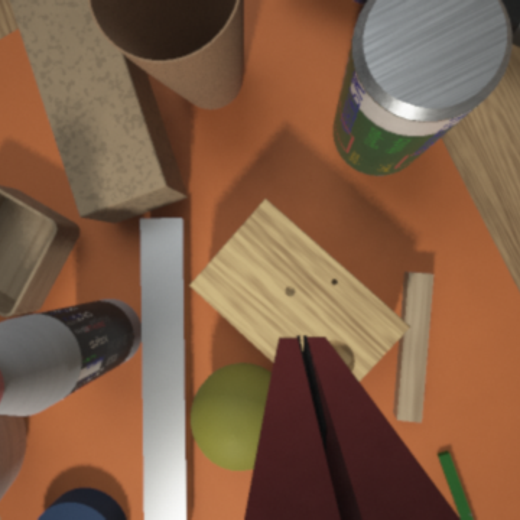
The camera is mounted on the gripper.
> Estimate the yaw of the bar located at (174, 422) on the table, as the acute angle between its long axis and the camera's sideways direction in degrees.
89 deg
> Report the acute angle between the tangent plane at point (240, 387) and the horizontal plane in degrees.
50 deg
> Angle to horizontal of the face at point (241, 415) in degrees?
23 deg
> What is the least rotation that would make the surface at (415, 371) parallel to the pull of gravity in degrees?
90 deg
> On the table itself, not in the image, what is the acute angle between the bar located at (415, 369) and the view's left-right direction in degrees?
86 deg
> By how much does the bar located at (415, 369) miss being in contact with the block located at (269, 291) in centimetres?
0.5 cm
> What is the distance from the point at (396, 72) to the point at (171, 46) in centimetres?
17.9 cm
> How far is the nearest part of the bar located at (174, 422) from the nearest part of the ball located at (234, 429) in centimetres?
1.4 cm
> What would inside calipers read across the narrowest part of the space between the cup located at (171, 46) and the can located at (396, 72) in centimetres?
5.8 cm
